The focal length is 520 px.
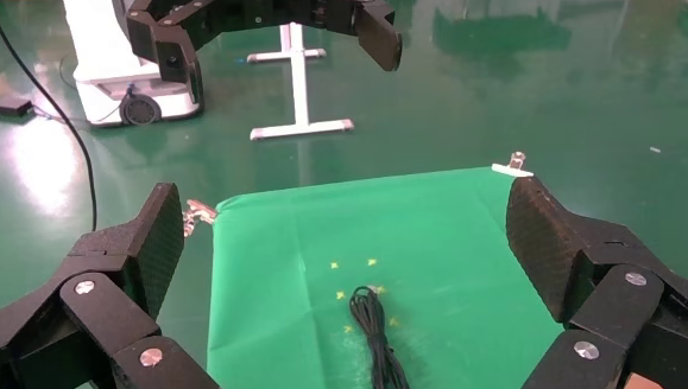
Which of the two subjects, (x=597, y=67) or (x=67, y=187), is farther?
(x=597, y=67)

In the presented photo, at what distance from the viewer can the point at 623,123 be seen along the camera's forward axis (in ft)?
4.274

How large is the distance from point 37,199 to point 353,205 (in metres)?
0.671

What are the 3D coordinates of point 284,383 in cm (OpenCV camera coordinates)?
(-7.6, 23.7, 65.8)

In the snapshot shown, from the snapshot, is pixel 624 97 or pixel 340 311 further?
pixel 624 97

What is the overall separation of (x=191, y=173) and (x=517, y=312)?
74.3 cm

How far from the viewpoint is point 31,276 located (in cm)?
86.9

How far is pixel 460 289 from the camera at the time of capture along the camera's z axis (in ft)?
2.562

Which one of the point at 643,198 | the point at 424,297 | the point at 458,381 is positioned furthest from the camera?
the point at 643,198

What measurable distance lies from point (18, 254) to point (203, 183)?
1.242 ft

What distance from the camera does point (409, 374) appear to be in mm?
670

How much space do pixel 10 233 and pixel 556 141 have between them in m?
1.189

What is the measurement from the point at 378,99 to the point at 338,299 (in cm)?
80.2

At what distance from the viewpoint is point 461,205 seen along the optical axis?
37.43 inches

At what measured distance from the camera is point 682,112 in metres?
1.355

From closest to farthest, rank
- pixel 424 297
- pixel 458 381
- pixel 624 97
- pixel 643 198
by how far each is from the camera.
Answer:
pixel 458 381 < pixel 424 297 < pixel 643 198 < pixel 624 97

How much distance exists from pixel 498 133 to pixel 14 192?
1114mm

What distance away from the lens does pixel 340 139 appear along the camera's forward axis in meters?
1.265

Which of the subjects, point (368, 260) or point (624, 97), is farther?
point (624, 97)

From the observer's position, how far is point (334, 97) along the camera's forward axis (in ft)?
4.747

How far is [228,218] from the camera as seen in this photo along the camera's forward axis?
925 mm

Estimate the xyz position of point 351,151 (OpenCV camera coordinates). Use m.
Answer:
(0.014, -0.103, 1.223)

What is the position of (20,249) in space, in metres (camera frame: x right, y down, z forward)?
(-0.600, 0.103, 0.925)
